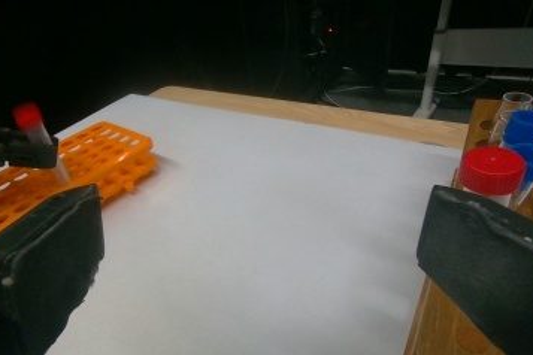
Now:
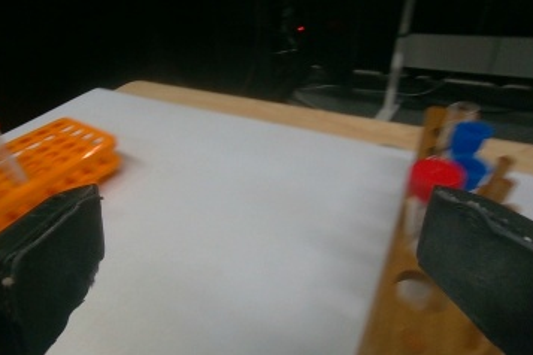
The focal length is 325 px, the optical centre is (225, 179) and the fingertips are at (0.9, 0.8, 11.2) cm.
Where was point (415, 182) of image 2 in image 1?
[466, 175]
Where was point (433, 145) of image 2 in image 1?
[486, 137]
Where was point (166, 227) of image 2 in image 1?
[201, 227]
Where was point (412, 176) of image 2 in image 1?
[463, 170]
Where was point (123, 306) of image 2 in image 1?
[157, 307]
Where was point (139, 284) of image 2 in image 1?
[174, 284]
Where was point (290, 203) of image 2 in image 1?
[326, 202]
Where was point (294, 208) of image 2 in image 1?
[331, 207]
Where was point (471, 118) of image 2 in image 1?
[525, 108]
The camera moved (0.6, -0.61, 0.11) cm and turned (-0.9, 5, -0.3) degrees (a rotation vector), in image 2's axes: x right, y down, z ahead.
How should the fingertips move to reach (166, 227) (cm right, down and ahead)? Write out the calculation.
Same point in image 1: (201, 227)
Lens distortion: small
Corrected for the turn = (201, 227) rotated by (0.9, -5, 0.3) degrees = (172, 222)
Disparity in x = 172 - 166 = 6 px, too small to triangulate
Depth by eye ≈ 32.0 cm
Right of the camera = (x - centre x) × depth / focal length = (166 - 225) × 32.0 / 325 = -5.8 cm
Down from the camera = (y - centre y) × depth / focal length = (227 - 179) × 32.0 / 325 = 4.7 cm
From the fingertips = (right, down, depth) - fingertips = (-5.8, 4.7, 32.0) - (0.9, 0.8, 11.2) = (-6.7, 3.9, 20.8) cm
Would closing now pinch that exact spot? no
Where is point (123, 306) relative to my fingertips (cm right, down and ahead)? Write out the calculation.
Same point in image 1: (157, 307)
Lens distortion: small
Corrected for the turn = (157, 307) rotated by (0.9, -5, 0.3) degrees = (127, 304)
Disparity in x = 127 - 123 = 4 px, too small to triangulate
Depth by eye ≈ 25.6 cm
Right of the camera = (x - centre x) × depth / focal length = (123 - 225) × 25.6 / 325 = -8.0 cm
Down from the camera = (y - centre y) × depth / focal length = (306 - 179) × 25.6 / 325 = 10.0 cm
From the fingertips = (right, down, depth) - fingertips = (-8.0, 10.0, 25.6) - (0.9, 0.8, 11.2) = (-8.9, 9.2, 14.4) cm
Would closing now pinch that exact spot? no
